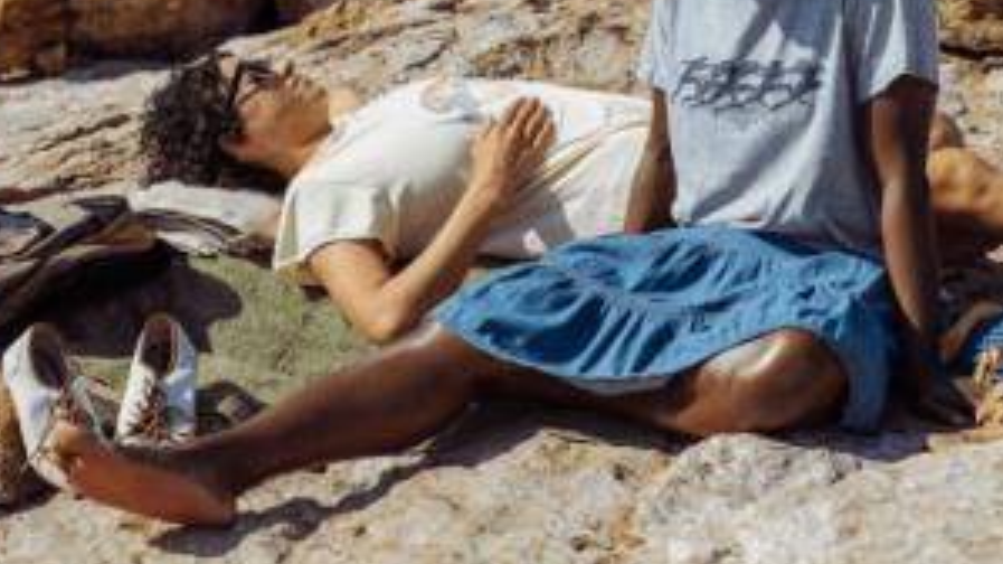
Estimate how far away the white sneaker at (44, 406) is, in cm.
350.8
